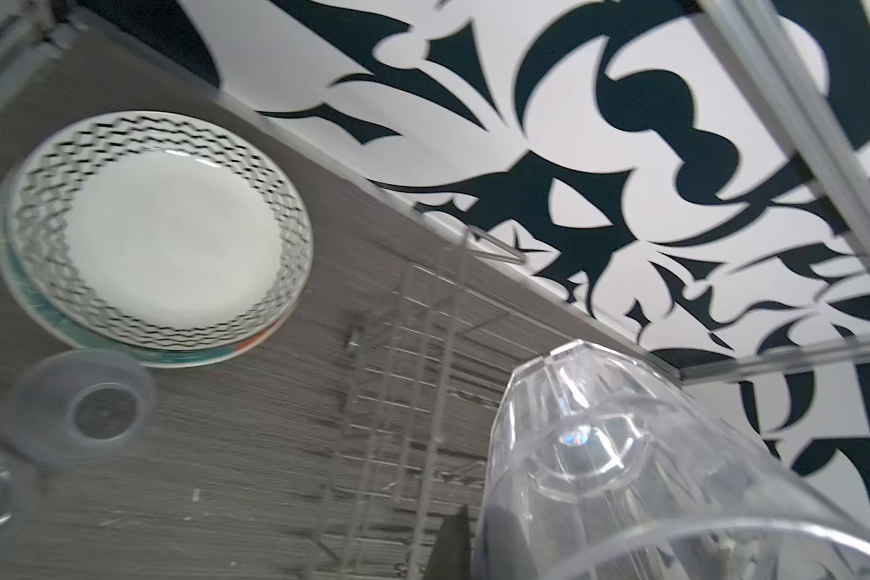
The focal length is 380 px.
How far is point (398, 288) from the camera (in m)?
0.513
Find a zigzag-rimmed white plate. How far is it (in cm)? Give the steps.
Pixel: (160, 234)
Endpoints: (160, 112), (160, 349)
Size in the image = 349 - 112 = 237 px
Actual size ≈ 19.8 cm
Distance from the camera = focal length · actual size / size in the image = 380 · 19.8 / 237 = 31.7 cm
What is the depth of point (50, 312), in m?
0.278
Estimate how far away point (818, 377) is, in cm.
74.9
